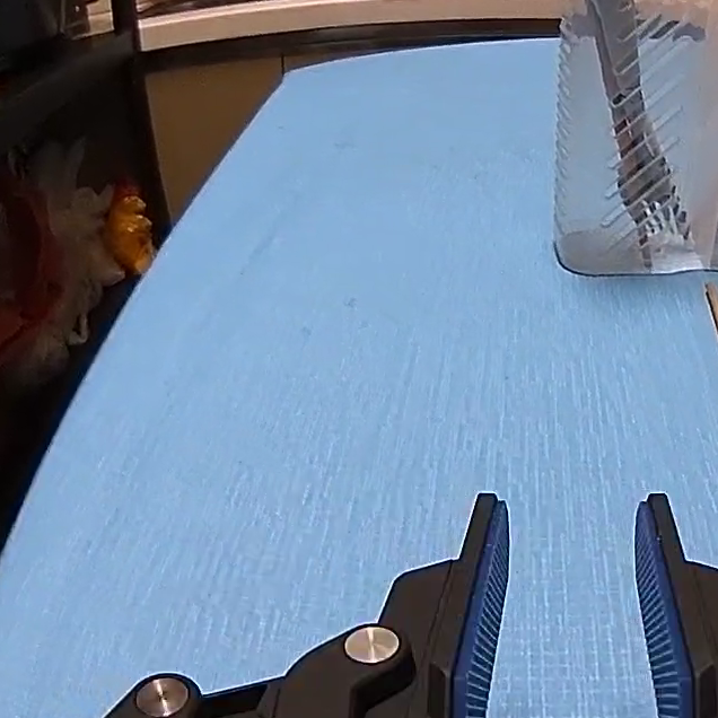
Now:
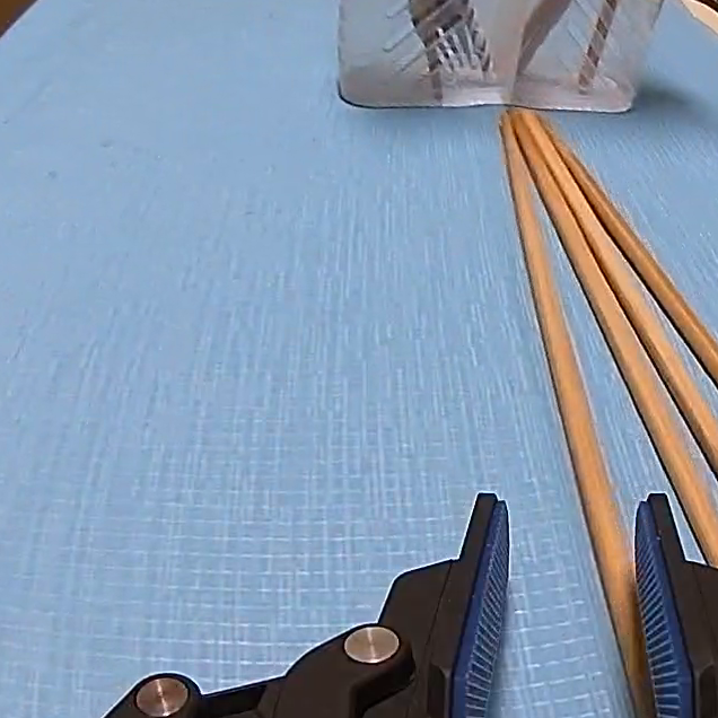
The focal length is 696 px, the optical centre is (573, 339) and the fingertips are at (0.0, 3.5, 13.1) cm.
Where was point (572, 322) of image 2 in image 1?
out of view
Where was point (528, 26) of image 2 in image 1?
out of view
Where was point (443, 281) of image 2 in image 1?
[681, 442]
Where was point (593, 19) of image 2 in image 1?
out of view
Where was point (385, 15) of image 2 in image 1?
[603, 195]
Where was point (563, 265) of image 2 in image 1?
out of view
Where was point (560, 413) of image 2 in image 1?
out of view
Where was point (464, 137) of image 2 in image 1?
[677, 305]
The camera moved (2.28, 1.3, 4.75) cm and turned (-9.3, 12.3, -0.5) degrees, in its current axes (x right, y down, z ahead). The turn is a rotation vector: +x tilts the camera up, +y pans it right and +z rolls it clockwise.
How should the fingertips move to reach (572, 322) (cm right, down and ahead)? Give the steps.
In image 1: out of view, so can't triangulate
Depth ≈ 20.0 cm
Right of the camera = (x - centre x) * depth / focal length = (572 - 573) * 20.0 / 696 = 0.0 cm
Down from the camera = (y - centre y) * depth / focal length = (322 - 339) * 20.0 / 696 = -0.5 cm
Offset = (right, down, depth) - fingertips = (0.0, -0.5, 20.0) - (0.0, 3.5, 13.1) = (0.0, -4.0, 6.9) cm
Is that point where the fingertips would close? no
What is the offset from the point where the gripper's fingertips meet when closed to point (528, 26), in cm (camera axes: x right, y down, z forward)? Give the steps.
In image 1: out of view, so can't triangulate
Depth ≈ 27.8 cm
Right of the camera ≈ -1.9 cm
Down from the camera ≈ -13.5 cm
Offset = (right, down, depth) - fingertips = (-1.9, -13.5, 27.8) - (0.0, 3.5, 13.1) = (-1.9, -17.0, 14.7) cm
Is that point where the fingertips would close? no
